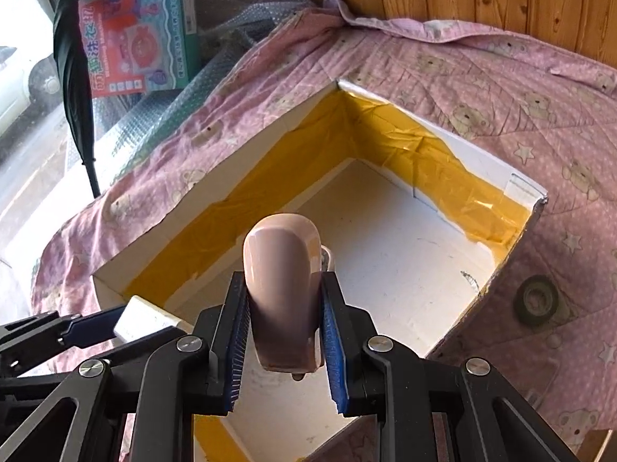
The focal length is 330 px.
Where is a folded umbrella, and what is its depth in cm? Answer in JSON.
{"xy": [72, 68], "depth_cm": 49.9}
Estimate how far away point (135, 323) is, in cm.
16.5
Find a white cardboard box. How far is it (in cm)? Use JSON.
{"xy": [459, 142], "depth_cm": 22.1}
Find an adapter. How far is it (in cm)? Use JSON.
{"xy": [144, 317], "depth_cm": 16.5}
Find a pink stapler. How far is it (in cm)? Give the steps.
Position in the image: (281, 285)
Edge pixels: (249, 295), (319, 295)
Span in pixels = 319 - 249 = 70 px
Physical span: about 2.4 cm
Distance = focal length * physical span / span in pixels = 330 * 2.4 / 70 = 11.3 cm
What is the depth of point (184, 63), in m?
0.593
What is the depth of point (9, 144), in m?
3.007
